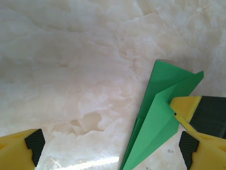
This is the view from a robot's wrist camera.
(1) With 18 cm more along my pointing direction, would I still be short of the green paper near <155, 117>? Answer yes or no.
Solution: No
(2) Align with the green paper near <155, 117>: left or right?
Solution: Right
